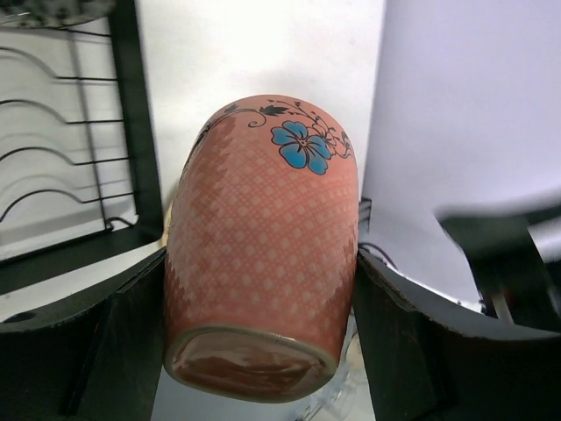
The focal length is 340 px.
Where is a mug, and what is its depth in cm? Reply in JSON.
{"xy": [263, 246], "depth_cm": 9.7}
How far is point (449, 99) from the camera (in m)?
0.709
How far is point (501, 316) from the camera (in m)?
0.265
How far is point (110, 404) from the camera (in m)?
0.086
